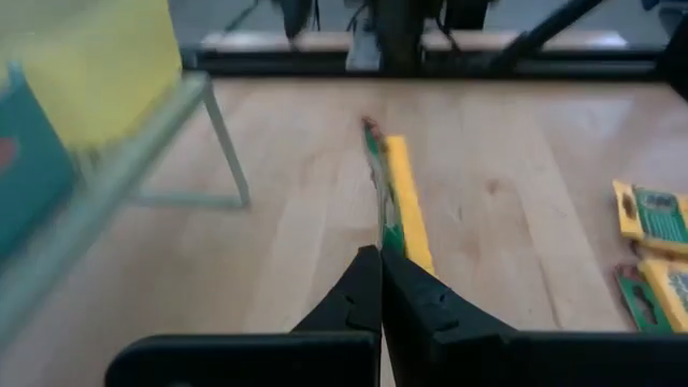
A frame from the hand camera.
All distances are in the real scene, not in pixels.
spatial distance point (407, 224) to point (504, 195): 10.5 inches
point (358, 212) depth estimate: 13.5 inches
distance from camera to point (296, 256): 12.3 inches
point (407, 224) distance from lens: 4.6 inches
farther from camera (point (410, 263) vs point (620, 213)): Point (620, 213)
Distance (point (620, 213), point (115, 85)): 15.6 inches
